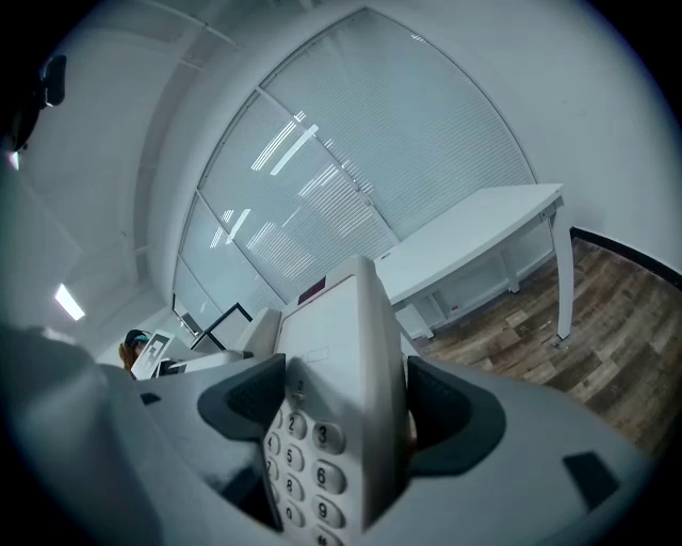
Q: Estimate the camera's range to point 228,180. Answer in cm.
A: about 113.7 centimeters
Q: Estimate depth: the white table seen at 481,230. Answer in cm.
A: about 42.0 centimeters
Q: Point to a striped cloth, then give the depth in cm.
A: There isn't a striped cloth in this view.
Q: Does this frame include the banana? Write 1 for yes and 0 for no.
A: 0
